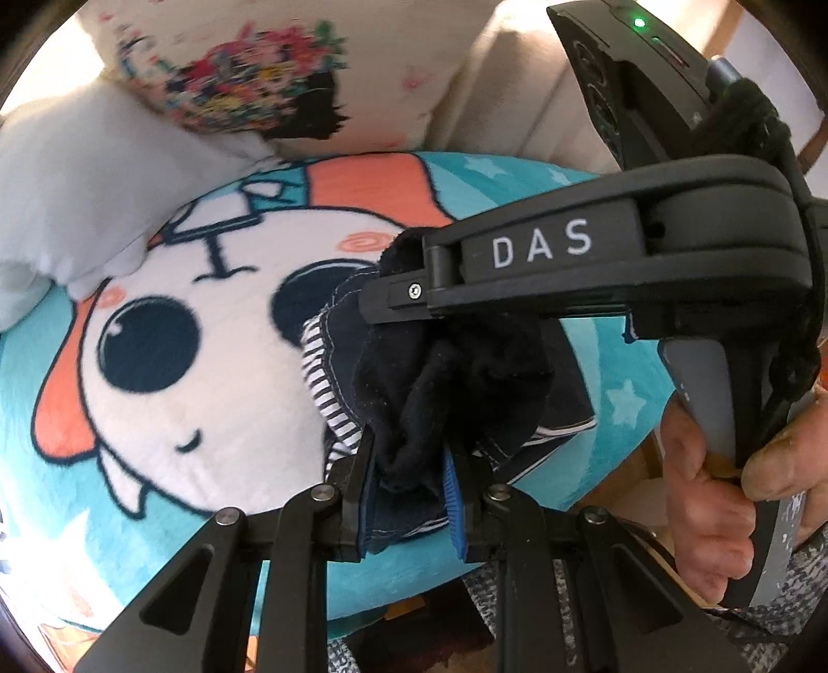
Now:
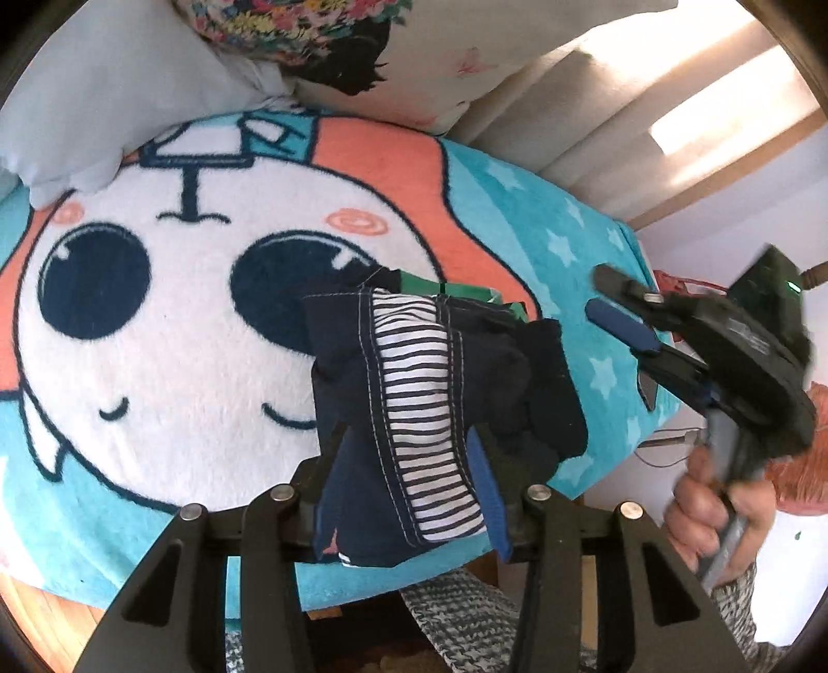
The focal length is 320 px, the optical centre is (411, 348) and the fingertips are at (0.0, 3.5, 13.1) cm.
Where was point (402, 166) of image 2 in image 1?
[391, 186]
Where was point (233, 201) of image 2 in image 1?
[255, 253]
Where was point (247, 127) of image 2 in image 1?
[248, 191]
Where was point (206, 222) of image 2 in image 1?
[237, 275]
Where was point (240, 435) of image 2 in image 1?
[306, 439]
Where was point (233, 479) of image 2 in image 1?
[306, 480]
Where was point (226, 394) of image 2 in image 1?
[288, 407]
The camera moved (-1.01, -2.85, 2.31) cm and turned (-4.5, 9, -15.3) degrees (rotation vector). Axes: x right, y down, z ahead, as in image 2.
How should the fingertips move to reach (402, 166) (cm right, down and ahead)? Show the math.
In image 1: (391, 186)
Lens distortion: too large to triangulate
Estimated depth ≈ 26.0 cm
Right of the camera ≈ -0.8 cm
Down from the camera ≈ -16.7 cm
Offset = (right, down, depth) − fingertips = (-0.8, -16.7, 26.0) − (0.0, 3.5, 13.1) = (-0.8, -20.2, 12.9) cm
Between the fingers? no
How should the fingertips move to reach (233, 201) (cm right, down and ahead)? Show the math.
In image 1: (255, 253)
Lens distortion: too large to triangulate
Estimated depth ≈ 18.3 cm
Right of the camera ≈ -12.6 cm
Down from the camera ≈ -10.4 cm
Offset = (right, down, depth) − fingertips = (-12.6, -10.4, 18.3) − (0.0, 3.5, 13.1) = (-12.6, -13.9, 5.2) cm
Between the fingers? no
